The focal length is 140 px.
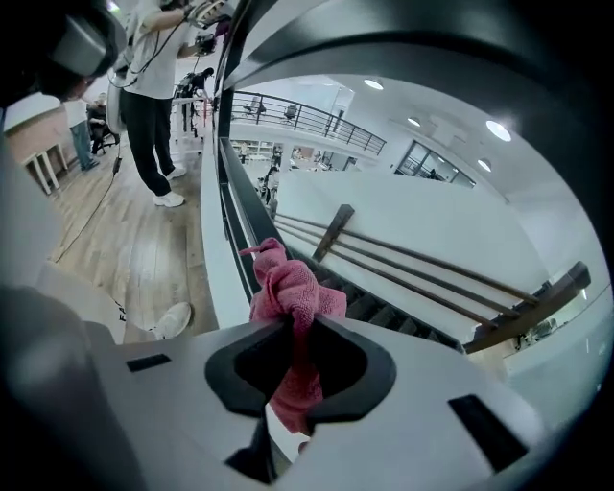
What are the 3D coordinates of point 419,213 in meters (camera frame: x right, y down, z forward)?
(1.127, -0.297, 1.195)

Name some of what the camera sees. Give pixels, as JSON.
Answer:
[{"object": "bunched pink cloth", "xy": [288, 292]}]

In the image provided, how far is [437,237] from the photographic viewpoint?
3.535ft

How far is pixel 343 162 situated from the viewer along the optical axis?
354.56 inches

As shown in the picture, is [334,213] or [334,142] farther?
[334,142]

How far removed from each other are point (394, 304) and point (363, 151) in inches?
282.51

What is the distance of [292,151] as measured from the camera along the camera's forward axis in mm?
4784

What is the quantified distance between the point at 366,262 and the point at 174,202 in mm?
2182

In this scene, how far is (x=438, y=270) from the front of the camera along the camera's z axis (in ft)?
3.546

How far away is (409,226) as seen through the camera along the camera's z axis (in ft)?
4.281

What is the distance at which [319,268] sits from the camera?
2373mm

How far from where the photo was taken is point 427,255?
117.3 cm

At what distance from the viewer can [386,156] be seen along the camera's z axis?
6.566m

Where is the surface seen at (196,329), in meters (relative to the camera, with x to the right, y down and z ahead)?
(-0.507, 0.403, 0.532)

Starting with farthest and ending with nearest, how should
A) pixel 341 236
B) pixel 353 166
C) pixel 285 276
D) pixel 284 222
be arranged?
pixel 353 166 > pixel 284 222 > pixel 341 236 > pixel 285 276

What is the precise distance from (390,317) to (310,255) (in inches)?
70.75

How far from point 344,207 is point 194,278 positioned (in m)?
1.780

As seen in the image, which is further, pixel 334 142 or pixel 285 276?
pixel 334 142
